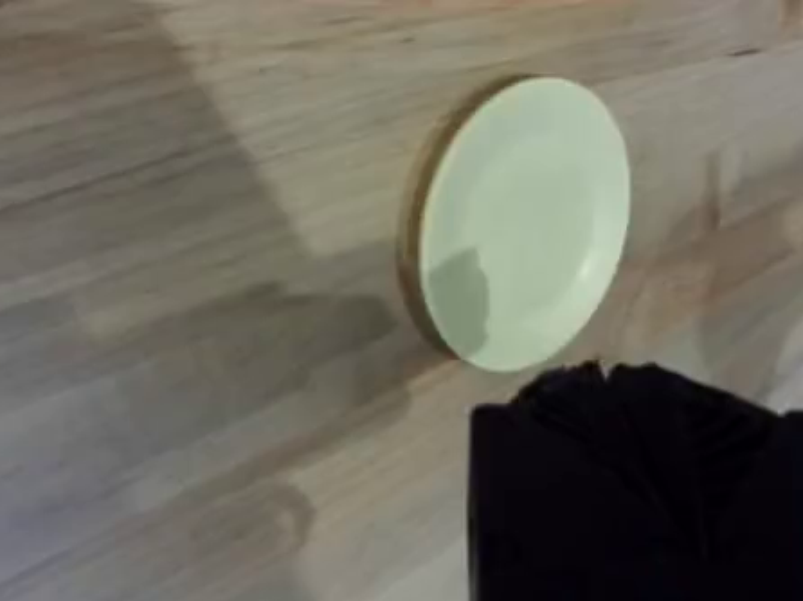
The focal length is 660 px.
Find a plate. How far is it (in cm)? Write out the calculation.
Position in the image: (519, 220)
Edge pixels: (468, 362), (563, 79)
Size in the image = √((563 - 468)² + (362 - 79)²) = 299 px
True size ≈ 11.2 cm
Distance from the camera = focal length · true size / size in the image = 660 · 11.2 / 299 = 24.7 cm
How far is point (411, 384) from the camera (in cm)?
24.8
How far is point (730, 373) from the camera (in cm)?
43.5
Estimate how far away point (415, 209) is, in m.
0.23
